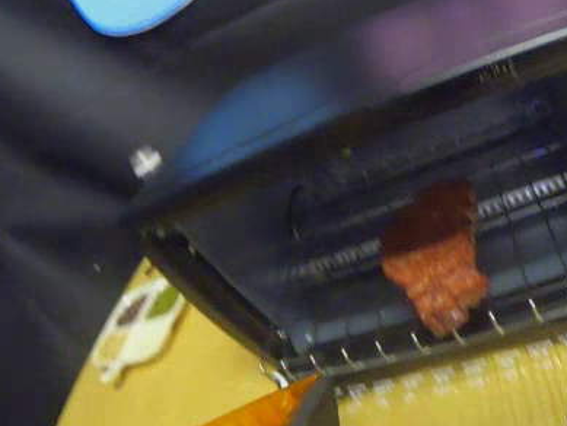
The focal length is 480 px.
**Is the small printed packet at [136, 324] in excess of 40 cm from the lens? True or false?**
true

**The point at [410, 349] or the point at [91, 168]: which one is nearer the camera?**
the point at [410, 349]

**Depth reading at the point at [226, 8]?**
67.2 cm

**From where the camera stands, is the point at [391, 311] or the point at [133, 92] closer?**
the point at [391, 311]

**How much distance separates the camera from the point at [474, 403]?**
22.8 cm

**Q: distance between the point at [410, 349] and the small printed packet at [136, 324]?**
39.0 cm

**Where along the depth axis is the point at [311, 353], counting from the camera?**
28.9 cm

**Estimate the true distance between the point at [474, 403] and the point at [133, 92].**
73.1 cm

